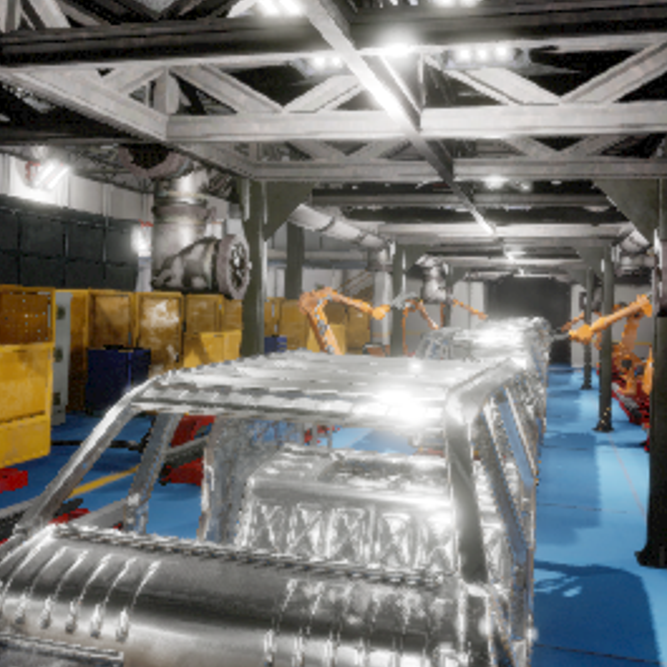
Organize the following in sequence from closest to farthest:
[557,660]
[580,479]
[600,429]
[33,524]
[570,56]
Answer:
1. [33,524]
2. [557,660]
3. [570,56]
4. [580,479]
5. [600,429]

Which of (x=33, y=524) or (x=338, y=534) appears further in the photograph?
(x=338, y=534)

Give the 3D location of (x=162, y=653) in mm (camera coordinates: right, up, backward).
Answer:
(-513, -941, -2463)

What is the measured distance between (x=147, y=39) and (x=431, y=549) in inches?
127

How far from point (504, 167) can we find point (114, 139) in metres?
3.58

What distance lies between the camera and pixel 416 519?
15.9 ft

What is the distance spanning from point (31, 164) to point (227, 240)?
3209 centimetres

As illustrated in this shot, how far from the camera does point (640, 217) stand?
7.23 m

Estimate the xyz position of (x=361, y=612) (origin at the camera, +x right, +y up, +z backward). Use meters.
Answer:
(0.08, -0.81, -2.43)

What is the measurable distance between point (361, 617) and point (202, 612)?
48 cm

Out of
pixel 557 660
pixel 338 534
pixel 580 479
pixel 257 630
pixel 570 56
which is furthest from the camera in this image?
pixel 580 479

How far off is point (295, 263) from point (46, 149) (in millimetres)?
18590

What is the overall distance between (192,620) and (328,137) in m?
4.12

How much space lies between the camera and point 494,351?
1799 cm

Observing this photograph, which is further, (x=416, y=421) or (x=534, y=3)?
(x=534, y=3)

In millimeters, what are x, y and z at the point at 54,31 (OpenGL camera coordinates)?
(-1500, 1627, -4177)

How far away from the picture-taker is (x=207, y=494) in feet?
15.4

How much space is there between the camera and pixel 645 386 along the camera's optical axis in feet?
41.2

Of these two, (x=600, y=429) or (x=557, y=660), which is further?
(x=600, y=429)

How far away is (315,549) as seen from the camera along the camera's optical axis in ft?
16.0

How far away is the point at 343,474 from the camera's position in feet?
18.7

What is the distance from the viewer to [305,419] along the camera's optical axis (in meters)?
3.06

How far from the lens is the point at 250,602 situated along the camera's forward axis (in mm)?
2489
